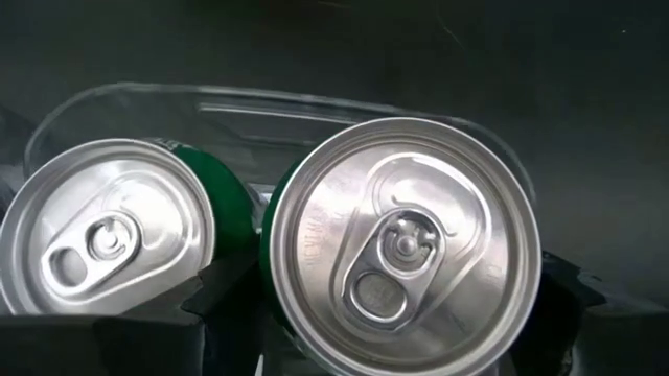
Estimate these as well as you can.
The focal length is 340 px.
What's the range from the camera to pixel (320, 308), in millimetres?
Estimated at 65 millimetres.
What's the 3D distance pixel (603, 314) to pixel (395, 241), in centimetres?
Best guess: 3.7 centimetres.
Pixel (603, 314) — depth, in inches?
2.3 inches from the camera.
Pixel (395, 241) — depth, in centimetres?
6.7 centimetres or so.
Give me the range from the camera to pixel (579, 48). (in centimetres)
I'd say 25.2 centimetres.
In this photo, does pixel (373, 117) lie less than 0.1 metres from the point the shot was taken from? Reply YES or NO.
NO
